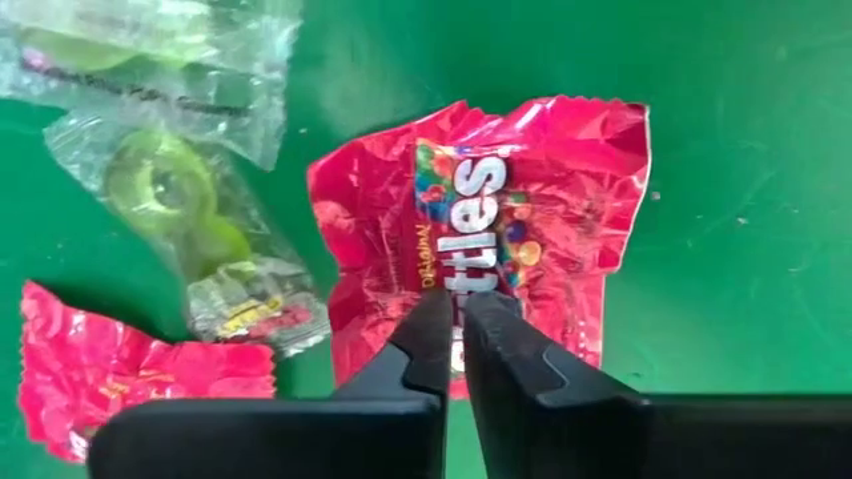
Question: In top-left-origin pixel coordinates, would checking whether the y of the red pack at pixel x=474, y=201 is below the y of the wrapper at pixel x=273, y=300 numerically return true?
Answer: yes

Question: If the camera were rotated 180 degrees about its viewing axis, would the wrapper appear to the right of the gripper?
Answer: yes

Question: Viewed in portrait after an anticlockwise quarter-turn, does the wrapper lie toward the top or bottom?
Answer: bottom

Question: If pixels are streamed from the bottom row upward, does the red pack arrive after the wrapper?
Answer: yes

